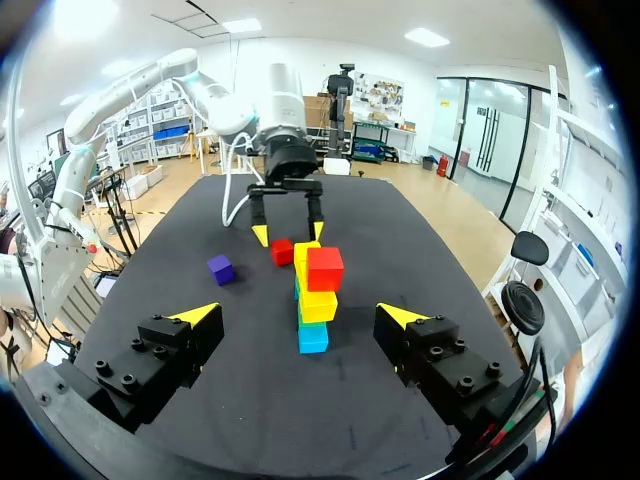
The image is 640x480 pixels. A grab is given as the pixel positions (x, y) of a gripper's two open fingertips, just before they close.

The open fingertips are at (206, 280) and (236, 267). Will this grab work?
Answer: Yes

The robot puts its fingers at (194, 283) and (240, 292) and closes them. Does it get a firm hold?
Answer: No

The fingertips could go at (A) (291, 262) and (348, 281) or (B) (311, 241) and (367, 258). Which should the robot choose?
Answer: A

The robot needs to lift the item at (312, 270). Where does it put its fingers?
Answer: [[286, 276], [345, 265]]

